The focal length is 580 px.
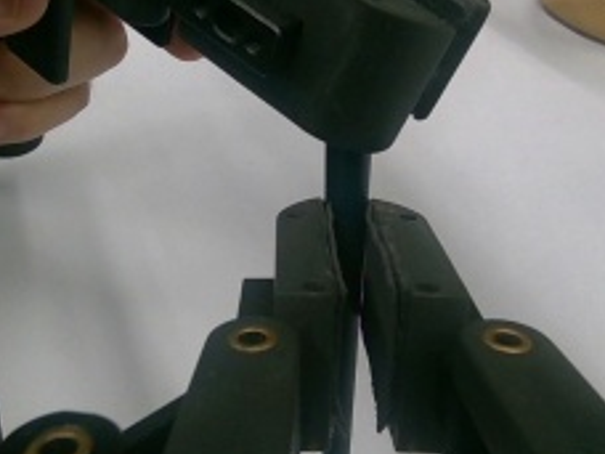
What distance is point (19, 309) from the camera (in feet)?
0.768

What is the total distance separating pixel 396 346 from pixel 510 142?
21.2 cm

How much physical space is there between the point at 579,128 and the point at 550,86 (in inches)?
1.30

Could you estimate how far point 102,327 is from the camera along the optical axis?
8.79 inches

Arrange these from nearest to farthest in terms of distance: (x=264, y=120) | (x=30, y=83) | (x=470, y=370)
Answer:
(x=470, y=370)
(x=30, y=83)
(x=264, y=120)

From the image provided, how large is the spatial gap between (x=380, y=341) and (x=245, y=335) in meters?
0.021

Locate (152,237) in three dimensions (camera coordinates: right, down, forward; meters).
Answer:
(-0.065, 0.005, 0.251)

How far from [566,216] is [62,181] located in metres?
0.229

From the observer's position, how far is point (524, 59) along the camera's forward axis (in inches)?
11.89

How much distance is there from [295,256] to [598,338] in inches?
6.29

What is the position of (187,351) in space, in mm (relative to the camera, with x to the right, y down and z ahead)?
(-43, 46, 212)

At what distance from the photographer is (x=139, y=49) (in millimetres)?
348

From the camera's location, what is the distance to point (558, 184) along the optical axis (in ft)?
0.801

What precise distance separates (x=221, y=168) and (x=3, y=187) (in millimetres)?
110

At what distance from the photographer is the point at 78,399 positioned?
20.5cm

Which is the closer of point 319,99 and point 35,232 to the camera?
point 319,99

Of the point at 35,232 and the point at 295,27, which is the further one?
the point at 35,232

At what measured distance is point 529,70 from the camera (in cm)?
29.6

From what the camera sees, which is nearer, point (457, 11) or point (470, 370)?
point (470, 370)

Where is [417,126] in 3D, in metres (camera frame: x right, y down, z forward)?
(0.055, -0.048, 0.278)

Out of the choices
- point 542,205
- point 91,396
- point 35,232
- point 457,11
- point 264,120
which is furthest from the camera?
point 264,120

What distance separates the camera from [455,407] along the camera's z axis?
0.244 feet

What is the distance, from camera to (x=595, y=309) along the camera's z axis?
20.5 cm
